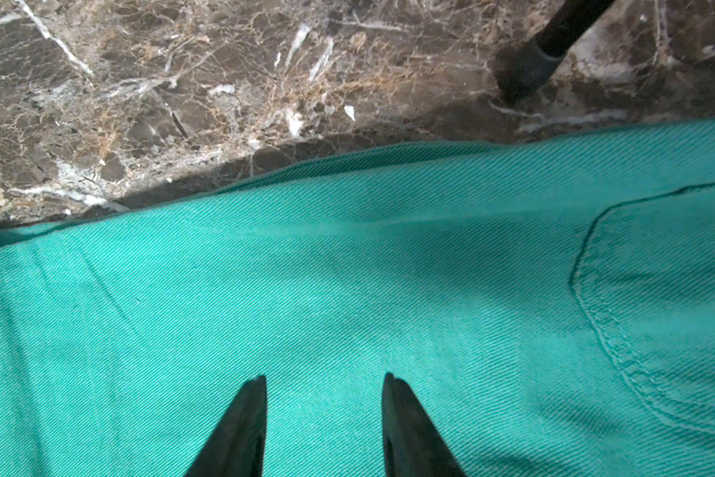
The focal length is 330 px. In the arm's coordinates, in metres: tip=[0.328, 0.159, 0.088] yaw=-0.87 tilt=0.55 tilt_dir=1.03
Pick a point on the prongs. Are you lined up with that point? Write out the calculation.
Prongs: pixel (240, 435)
Spot straight below the gripper: (348, 320)
Error right in the image ≈ -0.012 m
Error up in the image ≈ 0.003 m
Image right, in the arm's axes = (cos(yaw), sin(yaw)) = (cos(-0.87), sin(-0.87)) = (0.645, -0.764)
Image up, in the arm's axes = (-sin(yaw), cos(yaw)) = (0.764, 0.645)
Move = error right · image right + error up · image up = -0.012 · (0.645, -0.764) + 0.003 · (0.764, 0.645) = (-0.005, 0.011) m
New position = tip + move = (0.328, 0.159) + (-0.005, 0.011) = (0.323, 0.170) m
Length of the move = √((-0.005)² + 0.011²) = 0.012 m
Lined up (within 0.02 m)? 0.012 < 0.02, so yes
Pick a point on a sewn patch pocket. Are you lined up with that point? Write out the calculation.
Sewn patch pocket: pixel (691, 309)
Spot straight below the gripper: (348, 320)
Error right in the image ≈ 0.137 m
Error up in the image ≈ 0.014 m
Image right, in the arm's axes = (cos(yaw), sin(yaw)) = (cos(-0.87), sin(-0.87)) = (0.645, -0.764)
Image up, in the arm's axes = (-sin(yaw), cos(yaw)) = (0.764, 0.645)
Move = error right · image right + error up · image up = 0.137 · (0.645, -0.764) + 0.014 · (0.764, 0.645) = (0.099, -0.096) m
New position = tip + move = (0.328, 0.159) + (0.099, -0.096) = (0.427, 0.063) m
Length of the move = √(0.099² + (-0.096)²) = 0.138 m
Lined up (within 0.02 m)? 0.138 ≥ 0.02, so no
